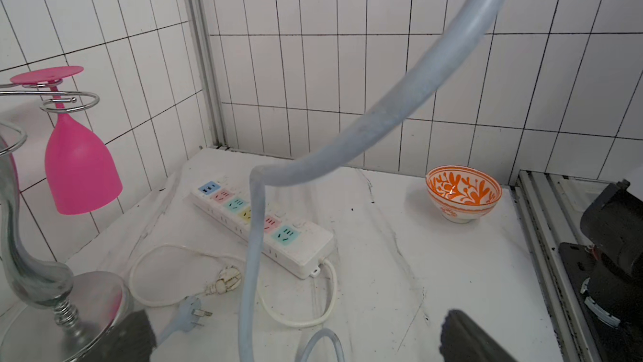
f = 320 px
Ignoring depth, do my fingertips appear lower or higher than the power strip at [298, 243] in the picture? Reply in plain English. In the picture, the fingertips appear lower than the power strip at [298, 243].
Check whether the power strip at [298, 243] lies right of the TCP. yes
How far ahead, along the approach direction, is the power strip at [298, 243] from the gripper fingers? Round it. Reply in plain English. The forward offset of the power strip at [298, 243] from the gripper's fingertips along the tool axis is 0.30 m.
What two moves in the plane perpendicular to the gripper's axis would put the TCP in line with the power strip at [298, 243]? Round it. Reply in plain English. To center the power strip at [298, 243] on the tool axis, the gripper moves 0.02 m right and 0.26 m down.
